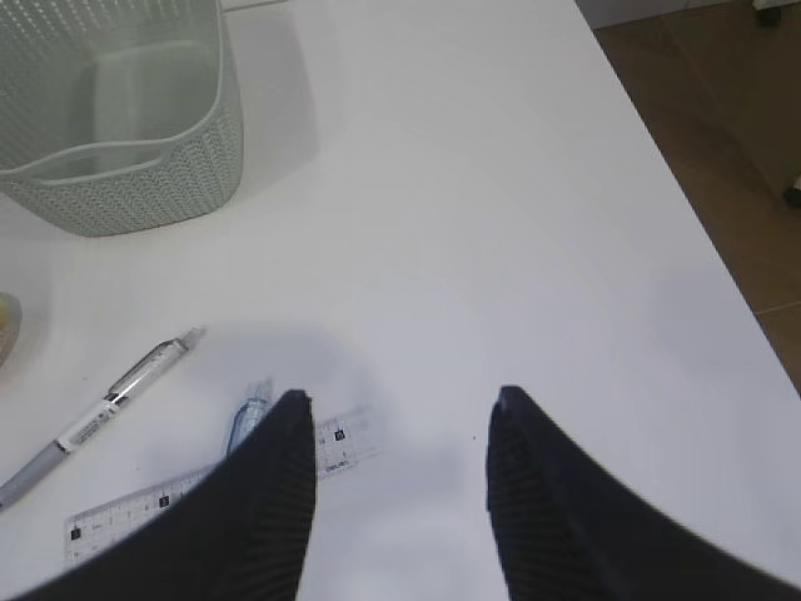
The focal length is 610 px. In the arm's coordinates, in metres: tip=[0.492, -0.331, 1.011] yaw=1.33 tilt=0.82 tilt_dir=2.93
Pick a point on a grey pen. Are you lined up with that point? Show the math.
Grey pen: at (165, 356)
Going straight down, the gripper lands at: (406, 487)
Gap right in the picture ≈ -0.143 m
Gap up in the picture ≈ 0.077 m
Picture right, in the arm's axes = (cos(yaw), sin(yaw)) = (cos(1.33), sin(1.33)) = (0.238, 0.971)
Picture up, in the arm's axes = (-sin(yaw), cos(yaw)) = (-0.971, 0.238)
Move = gap right × picture right + gap up × picture up = -0.143 × (0.238, 0.971) + 0.077 × (-0.971, 0.238) = (-0.109, -0.121) m
New position = tip + move = (0.492, -0.331) + (-0.109, -0.121) = (0.383, -0.452) m
Length of the move = √((-0.109)² + (-0.121)²) = 0.163 m
Lined up (within 0.02 m)? 0.163 ≥ 0.02, so no
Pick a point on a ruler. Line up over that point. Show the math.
Ruler: at (346, 437)
Going straight down, the gripper lands at: (406, 487)
Gap right in the picture ≈ -0.035 m
Gap up in the picture ≈ 0.028 m
Picture right, in the arm's axes = (cos(yaw), sin(yaw)) = (cos(1.33), sin(1.33)) = (0.238, 0.971)
Picture up, in the arm's axes = (-sin(yaw), cos(yaw)) = (-0.971, 0.238)
Move = gap right × picture right + gap up × picture up = -0.035 × (0.238, 0.971) + 0.028 × (-0.971, 0.238) = (-0.036, -0.027) m
New position = tip + move = (0.492, -0.331) + (-0.036, -0.027) = (0.456, -0.358) m
Length of the move = √((-0.036)² + (-0.027)²) = 0.045 m
Lined up before the move (within 0.02 m)? 0.045 ≥ 0.02, so no
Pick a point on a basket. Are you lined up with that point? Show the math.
Basket: at (120, 112)
Going straight down, the gripper lands at: (406, 487)
Gap right in the picture ≈ -0.212 m
Gap up in the picture ≈ 0.277 m
Picture right, in the arm's axes = (cos(yaw), sin(yaw)) = (cos(1.33), sin(1.33)) = (0.238, 0.971)
Picture up, in the arm's axes = (-sin(yaw), cos(yaw)) = (-0.971, 0.238)
Move = gap right × picture right + gap up × picture up = -0.212 × (0.238, 0.971) + 0.277 × (-0.971, 0.238) = (-0.319, -0.140) m
New position = tip + move = (0.492, -0.331) + (-0.319, -0.140) = (0.173, -0.471) m
Length of the move = √((-0.319)² + (-0.140)²) = 0.348 m
Lined up (within 0.02 m)? 0.348 ≥ 0.02, so no
